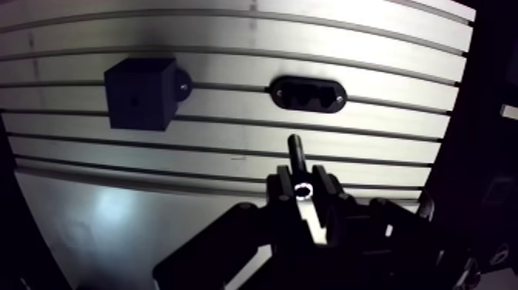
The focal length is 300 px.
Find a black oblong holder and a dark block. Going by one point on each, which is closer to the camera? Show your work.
Black oblong holder: at (307, 93), depth ~ 37.0 cm
Dark block: at (139, 93), depth ~ 32.4 cm
Depths: 32.4 < 37.0
Answer: dark block
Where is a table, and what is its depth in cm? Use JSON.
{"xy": [231, 48], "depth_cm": 36.9}
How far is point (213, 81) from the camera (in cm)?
38.6
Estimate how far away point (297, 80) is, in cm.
37.5
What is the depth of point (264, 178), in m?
0.471
